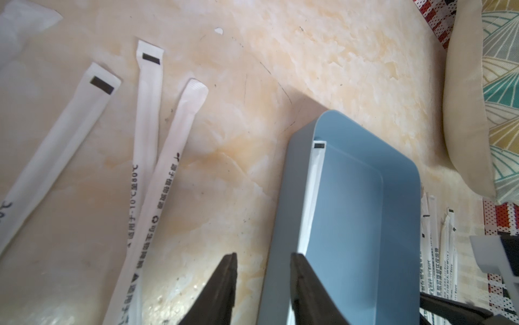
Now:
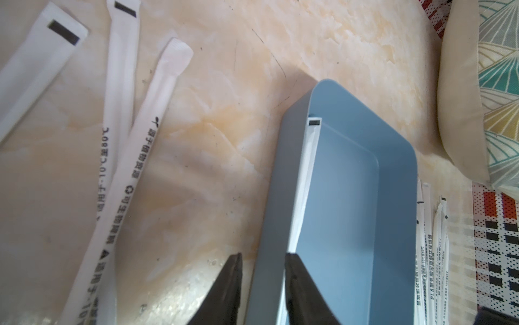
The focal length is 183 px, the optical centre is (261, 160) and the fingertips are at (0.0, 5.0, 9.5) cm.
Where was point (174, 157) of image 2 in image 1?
[192, 185]
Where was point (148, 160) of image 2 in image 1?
[170, 191]
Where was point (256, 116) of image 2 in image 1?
[264, 142]
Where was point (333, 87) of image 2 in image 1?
[337, 116]
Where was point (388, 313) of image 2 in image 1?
out of view
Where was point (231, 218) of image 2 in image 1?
[242, 239]
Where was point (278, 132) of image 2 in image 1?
[284, 156]
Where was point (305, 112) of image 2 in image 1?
[310, 138]
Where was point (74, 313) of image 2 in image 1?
out of view
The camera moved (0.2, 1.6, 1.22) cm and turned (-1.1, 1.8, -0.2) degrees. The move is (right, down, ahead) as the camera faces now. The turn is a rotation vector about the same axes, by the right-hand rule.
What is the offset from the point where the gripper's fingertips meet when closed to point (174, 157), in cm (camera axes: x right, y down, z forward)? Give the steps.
Same point in image 1: (192, 185)
Lens distortion: small
Without the rotation = (192, 185) rotated by (1.1, -1.8, 0.2) degrees = (185, 181)
Shift in y = 181 − 157 = 24 px
Pixels from centre = 181 − 160 = 21 px
Depth = (focal length × move down − pixels from centre × move ahead) ÷ shift = (183 × 1.6 − 21 × 1.22) ÷ 24 = (292.8 − 25.62) ÷ 24 = 267.18 ÷ 24 = 11.1 cm
Right of the camera = (x − centre x) × depth ÷ focal length = (174 − 261) × 11.1 ÷ 183 = -5.3 cm
Down from the camera = (y − centre y) × depth ÷ focal length = (157 − 160) × 11.1 ÷ 183 = -0.2 cm
Offset = (right, down, depth) − fingertips = (-5.3, -0.2, 11.1) − (0.0, 5.0, 9.5) = (-5.3, -5.2, 1.6) cm
If I closed now, would that point be between the fingertips? no
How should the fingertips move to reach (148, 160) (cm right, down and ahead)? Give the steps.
Same point in image 1: (170, 191)
Lens distortion: small, but non-square pixels can throw off triangulation
Estimated depth ≈ 10.7 cm
Right of the camera = (x − centre x) × depth ÷ focal length = (148 − 261) × 10.7 ÷ 183 = -6.6 cm
Down from the camera = (y − centre y) × depth ÷ focal length = (160 − 160) × 10.7 ÷ 183 = 0.0 cm
Offset = (right, down, depth) − fingertips = (-6.6, 0.0, 10.7) − (0.0, 5.0, 9.5) = (-6.6, -5.0, 1.2) cm
If I closed now, would that point be between the fingertips? no
